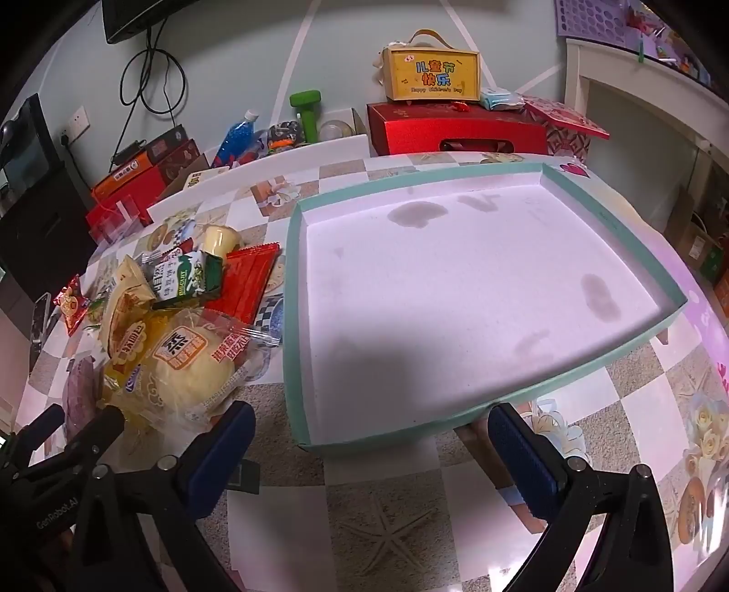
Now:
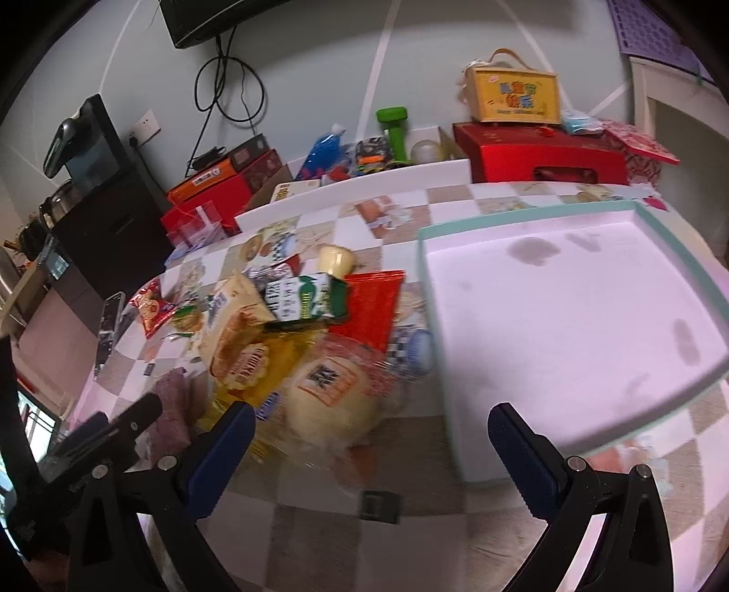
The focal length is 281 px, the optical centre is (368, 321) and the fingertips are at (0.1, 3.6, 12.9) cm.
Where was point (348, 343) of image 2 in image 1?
[212, 314]
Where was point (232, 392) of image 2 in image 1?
[115, 367]
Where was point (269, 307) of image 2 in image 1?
[153, 288]
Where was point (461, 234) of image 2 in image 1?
[341, 203]
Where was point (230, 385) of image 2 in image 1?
[114, 361]
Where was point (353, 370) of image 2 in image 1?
[203, 335]
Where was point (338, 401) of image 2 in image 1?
[186, 364]
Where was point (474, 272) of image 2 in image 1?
[351, 239]
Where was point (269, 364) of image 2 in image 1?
[146, 339]
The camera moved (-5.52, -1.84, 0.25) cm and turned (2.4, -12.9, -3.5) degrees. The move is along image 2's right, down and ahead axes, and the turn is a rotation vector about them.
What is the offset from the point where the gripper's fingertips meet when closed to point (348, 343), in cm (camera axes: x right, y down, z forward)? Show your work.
In image 1: (212, 314)
Lens distortion: too large to triangulate
Estimated depth ≈ 18.8 cm
Right of the camera = (x - centre x) · depth / focal length = (348 - 368) · 18.8 / 281 = -1.3 cm
Down from the camera = (y - centre y) · depth / focal length = (343 - 321) · 18.8 / 281 = 1.5 cm
Offset = (right, down, depth) - fingertips = (-1.3, 1.5, 18.8) - (0.1, 3.6, 12.9) = (-1.4, -2.1, 5.9) cm
Would the fingertips close on that exact spot? no
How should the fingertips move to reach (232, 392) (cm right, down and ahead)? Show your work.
In image 1: (115, 367)
Lens distortion: large, but it mostly cancels out here
Corrected for the turn = (115, 367) rotated by (-2.4, 12.9, 3.5) degrees = (208, 360)
Shift in y = 360 - 392 = -32 px
Pixels from centre = 360 - 321 = 39 px
Depth = (focal length · move down - pixels from centre · move ahead) / shift = (281 · (-1.84) - 39 · 0.25) / (-32) = (-517.04 - 9.75) / (-32) = -526.79 / (-32) = 16.5 cm
Right of the camera ≈ -9.0 cm
Down from the camera ≈ 4.7 cm
Offset = (right, down, depth) - fingertips = (-9.0, 4.7, 16.5) - (0.1, 3.6, 12.9) = (-9.1, 1.1, 3.6) cm
Would the fingertips close on that exact spot? no
